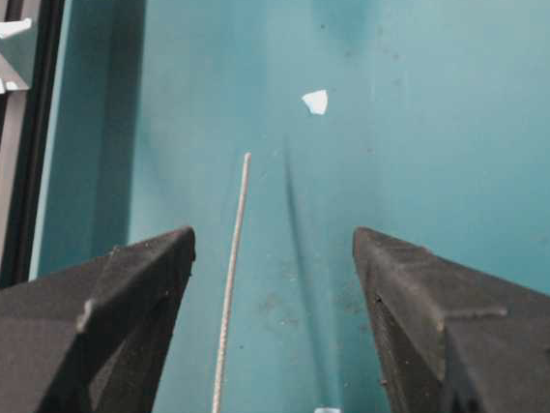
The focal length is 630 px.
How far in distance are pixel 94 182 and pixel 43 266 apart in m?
0.04

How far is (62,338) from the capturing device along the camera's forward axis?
78mm

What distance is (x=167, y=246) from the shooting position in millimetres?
125

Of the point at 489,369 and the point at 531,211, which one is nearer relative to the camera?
the point at 489,369

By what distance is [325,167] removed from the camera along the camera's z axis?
0.793 feet

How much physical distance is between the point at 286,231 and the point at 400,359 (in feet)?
0.38

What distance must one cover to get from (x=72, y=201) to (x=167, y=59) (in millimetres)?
71

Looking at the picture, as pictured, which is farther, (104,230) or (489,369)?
(104,230)

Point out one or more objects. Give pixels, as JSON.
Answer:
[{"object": "wire", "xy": [229, 287]}]

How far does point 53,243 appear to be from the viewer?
23.7 centimetres

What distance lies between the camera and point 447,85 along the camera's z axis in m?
0.25

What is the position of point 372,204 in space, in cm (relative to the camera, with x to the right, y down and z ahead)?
(3.7, -0.1, 23.5)

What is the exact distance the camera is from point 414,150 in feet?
0.80

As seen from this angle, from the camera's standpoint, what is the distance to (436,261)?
10.9 cm

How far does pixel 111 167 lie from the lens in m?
0.25

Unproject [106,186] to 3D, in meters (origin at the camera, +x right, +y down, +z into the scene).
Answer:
(-0.065, -0.008, 0.244)

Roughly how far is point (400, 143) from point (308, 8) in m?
0.07

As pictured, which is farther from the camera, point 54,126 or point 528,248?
point 54,126
